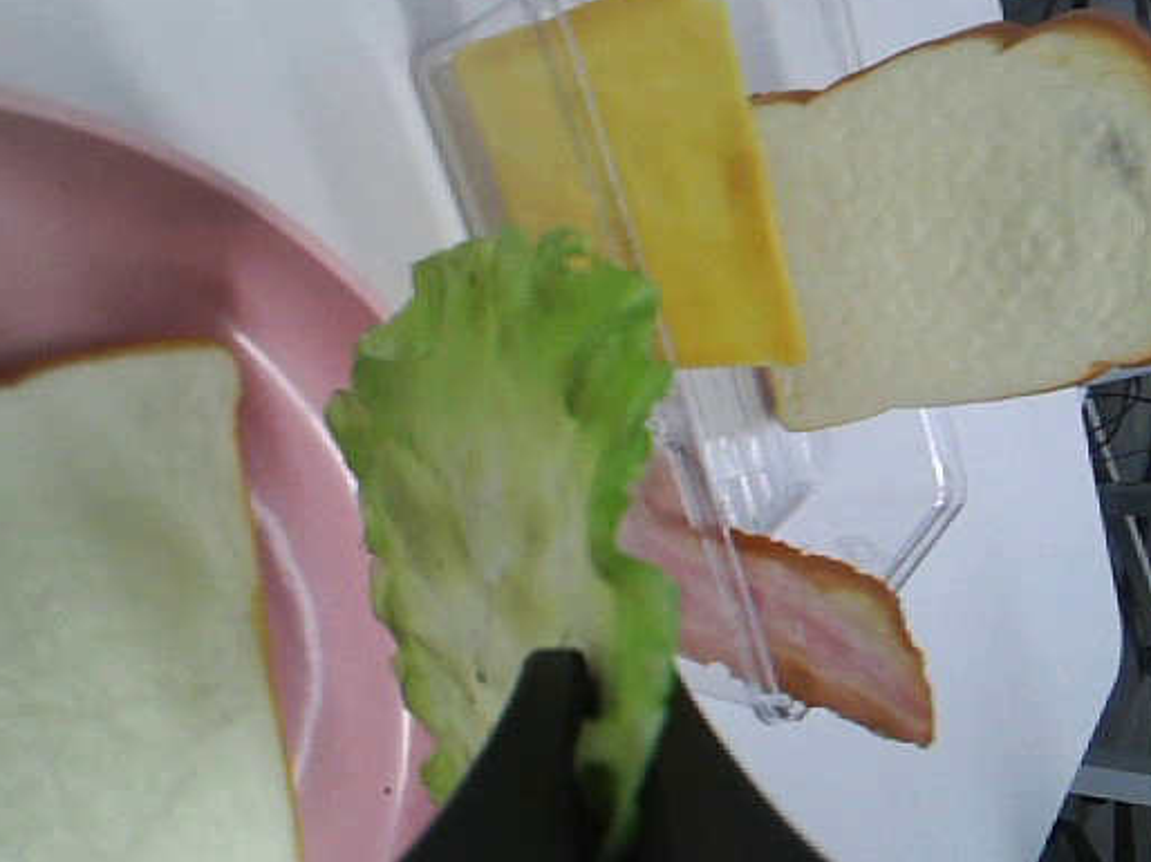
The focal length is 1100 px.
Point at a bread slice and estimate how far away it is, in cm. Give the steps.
Pixel: (1002, 200)
Edges: (953, 36), (1012, 394)
Span in the image = √((1012 − 953)² + (394 − 36)²) = 363 px
Real span ≈ 10.0 cm
Depth = focal length × real span ÷ span in the image = 1100 × 10.0 ÷ 363 = 30.3 cm
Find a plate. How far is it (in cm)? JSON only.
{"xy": [45, 233], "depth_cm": 18.1}
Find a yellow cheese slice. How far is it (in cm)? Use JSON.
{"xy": [659, 48], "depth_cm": 21.8}
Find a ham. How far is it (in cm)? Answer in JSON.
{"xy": [847, 654], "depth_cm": 24.5}
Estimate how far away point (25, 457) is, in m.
0.167
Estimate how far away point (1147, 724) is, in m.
2.994
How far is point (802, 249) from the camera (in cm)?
33.5
